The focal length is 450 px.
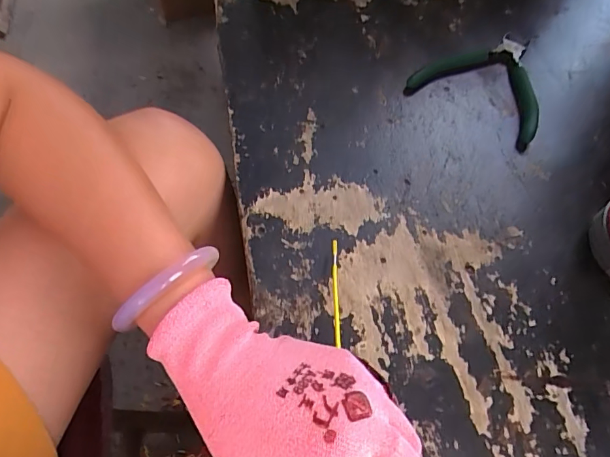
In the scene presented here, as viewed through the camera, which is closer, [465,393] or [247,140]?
[465,393]

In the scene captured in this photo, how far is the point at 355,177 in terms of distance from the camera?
387 mm

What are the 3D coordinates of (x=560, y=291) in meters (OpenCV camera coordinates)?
(0.191, 0.047, 0.344)

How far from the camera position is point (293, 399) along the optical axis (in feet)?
0.67

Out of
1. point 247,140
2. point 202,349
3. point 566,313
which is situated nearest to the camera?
point 202,349

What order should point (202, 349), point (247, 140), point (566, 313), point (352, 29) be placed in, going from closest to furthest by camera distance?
1. point (202, 349)
2. point (566, 313)
3. point (247, 140)
4. point (352, 29)

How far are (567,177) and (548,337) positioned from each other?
16.3cm

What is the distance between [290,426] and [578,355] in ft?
0.76

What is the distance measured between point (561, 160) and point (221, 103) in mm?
1062

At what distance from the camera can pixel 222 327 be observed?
23.3 cm

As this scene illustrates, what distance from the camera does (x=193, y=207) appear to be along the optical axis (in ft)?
1.21

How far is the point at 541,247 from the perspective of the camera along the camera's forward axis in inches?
14.41

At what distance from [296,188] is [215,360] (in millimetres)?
190

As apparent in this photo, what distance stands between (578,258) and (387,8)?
1.108ft

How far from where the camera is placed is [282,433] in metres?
0.20

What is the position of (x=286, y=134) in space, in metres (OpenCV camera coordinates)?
(-0.017, -0.086, 0.413)

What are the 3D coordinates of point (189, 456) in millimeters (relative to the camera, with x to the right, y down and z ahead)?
(-198, 388, 775)

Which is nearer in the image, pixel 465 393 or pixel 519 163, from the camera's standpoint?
pixel 465 393

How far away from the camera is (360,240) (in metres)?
0.36

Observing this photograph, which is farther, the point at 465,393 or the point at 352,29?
the point at 352,29

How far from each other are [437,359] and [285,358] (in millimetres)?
133

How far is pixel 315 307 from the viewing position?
32.3cm

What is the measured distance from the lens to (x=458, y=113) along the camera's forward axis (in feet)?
1.44
